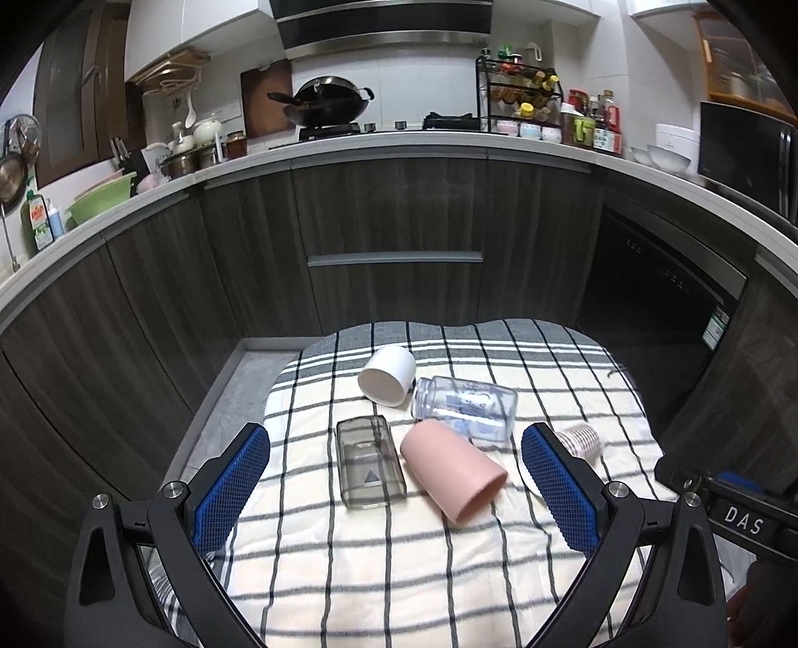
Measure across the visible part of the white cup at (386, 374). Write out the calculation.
Real size ≈ 8.5 cm
Edge pixels: (374, 401), (401, 346)
Apparent size = √((401 - 374)² + (401 - 346)²) = 61 px
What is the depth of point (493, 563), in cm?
23.8
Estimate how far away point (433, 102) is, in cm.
108.6
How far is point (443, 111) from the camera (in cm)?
110.9
